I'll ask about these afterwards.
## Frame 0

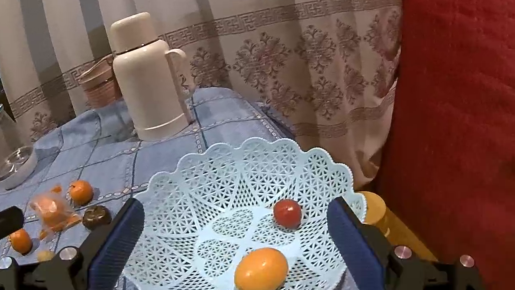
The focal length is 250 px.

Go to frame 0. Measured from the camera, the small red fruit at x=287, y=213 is 22.9 cm away.
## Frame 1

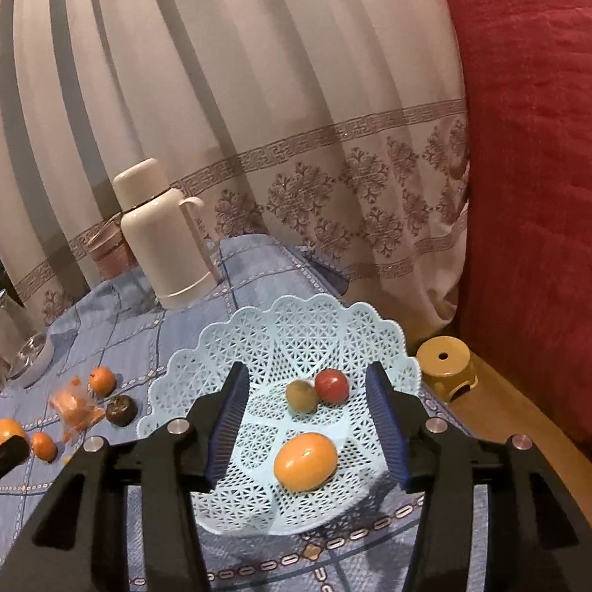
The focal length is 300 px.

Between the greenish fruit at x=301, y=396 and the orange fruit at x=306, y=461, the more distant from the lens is the greenish fruit.
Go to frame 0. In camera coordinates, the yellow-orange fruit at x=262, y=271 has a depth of 16.7 cm.
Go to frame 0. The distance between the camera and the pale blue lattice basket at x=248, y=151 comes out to 29.8 cm.
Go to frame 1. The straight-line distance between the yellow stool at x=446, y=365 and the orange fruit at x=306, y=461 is 90.2 cm.
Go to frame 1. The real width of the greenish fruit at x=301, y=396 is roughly 2.5 cm.
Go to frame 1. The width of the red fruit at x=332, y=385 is 2.9 cm.
